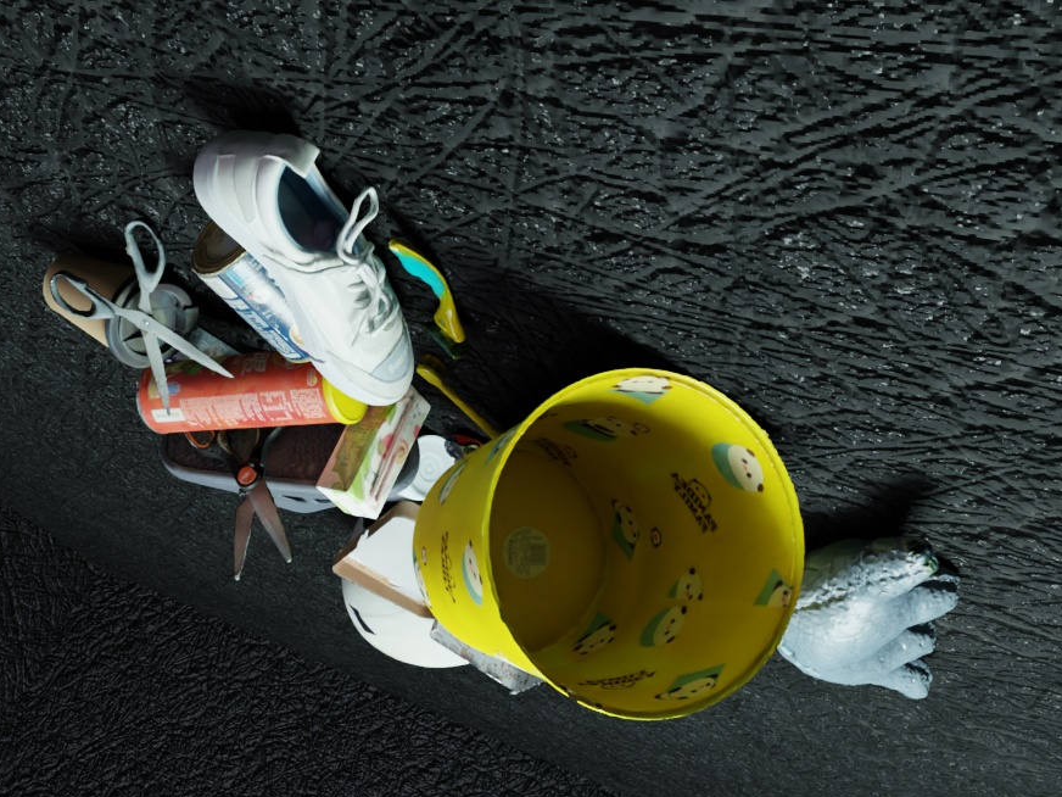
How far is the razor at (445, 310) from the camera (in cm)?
78.5
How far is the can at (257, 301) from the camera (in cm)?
82.9
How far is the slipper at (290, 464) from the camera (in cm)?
109.5
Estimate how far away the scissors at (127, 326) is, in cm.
96.3
